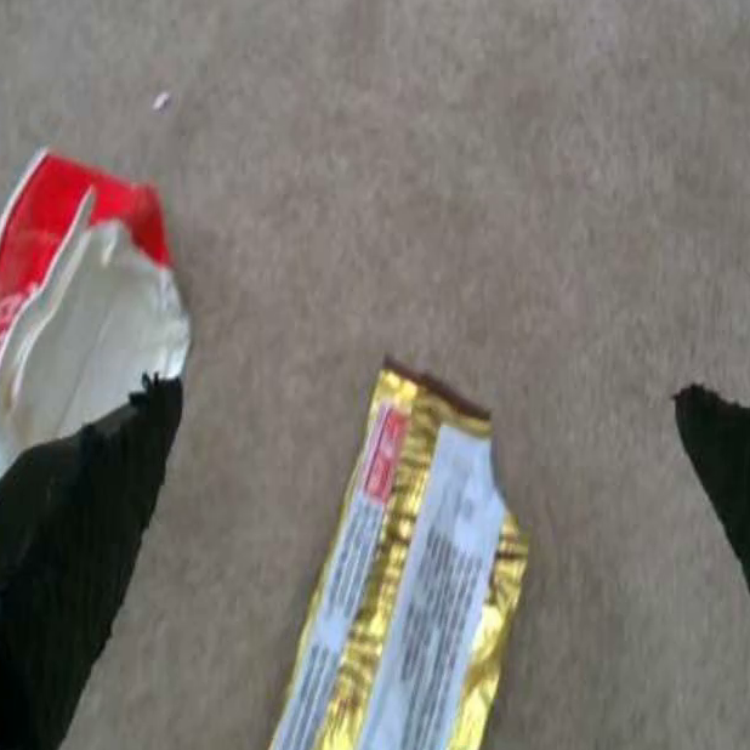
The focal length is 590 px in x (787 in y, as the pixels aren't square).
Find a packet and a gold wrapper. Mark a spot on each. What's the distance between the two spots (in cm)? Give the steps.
Packet: pixel (412, 606), depth: about 22.0 cm
Gold wrapper: pixel (311, 748), depth: about 20.3 cm
Difference across the image: about 4.8 cm
Depth difference = 22.0 - 20.3 = 1.7 cm
Straight-line distance = sqrt(difference across the image^2 + depth difference^2) = sqrt(4.8^2 + 1.7^2) = 5.1 cm
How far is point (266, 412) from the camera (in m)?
0.257
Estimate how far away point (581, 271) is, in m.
0.284
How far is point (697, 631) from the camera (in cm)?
23.0
